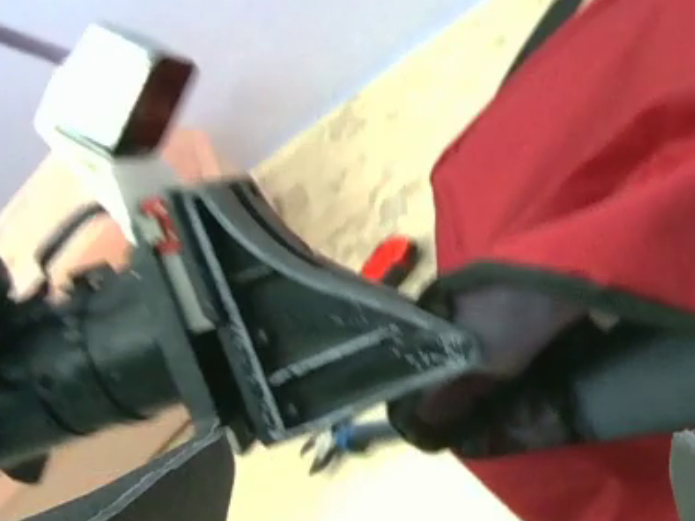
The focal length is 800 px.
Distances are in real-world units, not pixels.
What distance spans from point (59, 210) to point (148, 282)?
0.477m

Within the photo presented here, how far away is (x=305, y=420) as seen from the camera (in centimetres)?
30.8

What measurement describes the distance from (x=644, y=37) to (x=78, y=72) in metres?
0.354

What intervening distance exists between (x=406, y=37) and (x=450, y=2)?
6.3 cm

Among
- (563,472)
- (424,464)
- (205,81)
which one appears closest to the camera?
(563,472)

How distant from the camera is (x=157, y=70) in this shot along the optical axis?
29.5cm

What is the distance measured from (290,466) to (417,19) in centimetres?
46.3

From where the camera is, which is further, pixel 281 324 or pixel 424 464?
pixel 424 464

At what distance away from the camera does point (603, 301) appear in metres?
0.281

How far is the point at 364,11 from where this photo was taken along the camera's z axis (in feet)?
2.708

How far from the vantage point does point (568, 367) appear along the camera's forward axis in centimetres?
44.6

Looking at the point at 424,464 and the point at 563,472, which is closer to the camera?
the point at 563,472

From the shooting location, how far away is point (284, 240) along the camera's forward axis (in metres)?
0.322

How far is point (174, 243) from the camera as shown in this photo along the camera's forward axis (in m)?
0.291

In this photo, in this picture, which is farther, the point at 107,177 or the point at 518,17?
the point at 518,17

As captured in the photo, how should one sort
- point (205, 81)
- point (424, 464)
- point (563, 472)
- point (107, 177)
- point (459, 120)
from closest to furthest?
point (107, 177) → point (563, 472) → point (424, 464) → point (459, 120) → point (205, 81)

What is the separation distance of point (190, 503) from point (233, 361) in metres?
0.173

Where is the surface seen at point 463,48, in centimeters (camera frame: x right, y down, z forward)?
(11.7, -21.1, 78.5)

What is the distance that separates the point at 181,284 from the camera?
293 mm

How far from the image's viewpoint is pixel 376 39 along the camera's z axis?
2.786 feet

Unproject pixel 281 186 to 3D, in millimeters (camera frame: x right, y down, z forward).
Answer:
(-71, -83, 915)

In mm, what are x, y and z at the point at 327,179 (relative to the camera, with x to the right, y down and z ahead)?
(-19, -86, 854)

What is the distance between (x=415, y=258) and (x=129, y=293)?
410 mm
